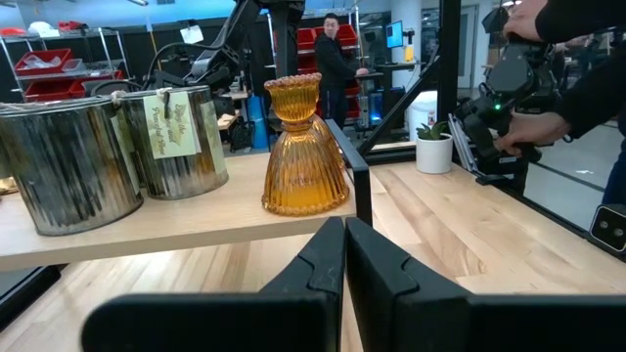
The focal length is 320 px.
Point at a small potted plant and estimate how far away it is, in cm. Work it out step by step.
Location: (433, 146)
Endpoints: (434, 124), (434, 173)
Apparent size = 173 - 124 = 49 px
Physical size: about 10.9 cm
Distance from the camera = focal length * physical size / apparent size = 320 * 10.9 / 49 = 71.2 cm
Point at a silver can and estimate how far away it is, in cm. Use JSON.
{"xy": [70, 165], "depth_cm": 21.8}
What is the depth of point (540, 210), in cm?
49.0
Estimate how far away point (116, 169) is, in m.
0.245
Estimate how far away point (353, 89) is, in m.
3.252
